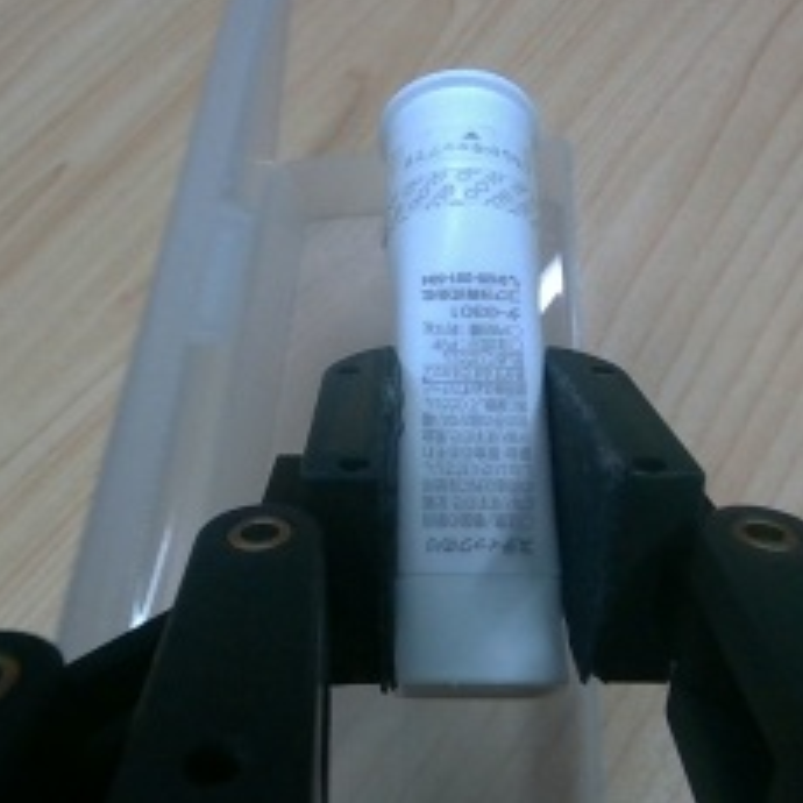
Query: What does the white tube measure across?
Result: 0.018 meters
